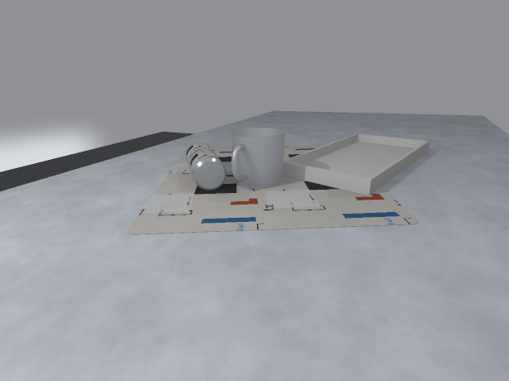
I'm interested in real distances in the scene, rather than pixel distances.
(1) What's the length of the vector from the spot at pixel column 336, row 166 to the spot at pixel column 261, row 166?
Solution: 17.1 cm
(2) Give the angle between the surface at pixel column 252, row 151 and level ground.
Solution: 88°
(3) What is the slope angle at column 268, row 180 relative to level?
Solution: 84°
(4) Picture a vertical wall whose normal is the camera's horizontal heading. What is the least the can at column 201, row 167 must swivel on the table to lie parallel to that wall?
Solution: 72°
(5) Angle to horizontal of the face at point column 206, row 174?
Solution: 90°
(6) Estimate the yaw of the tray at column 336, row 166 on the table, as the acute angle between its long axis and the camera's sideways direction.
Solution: 49°
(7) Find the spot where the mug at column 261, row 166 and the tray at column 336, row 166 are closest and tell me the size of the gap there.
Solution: 1.0 cm
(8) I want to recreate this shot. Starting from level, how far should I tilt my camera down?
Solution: 21°
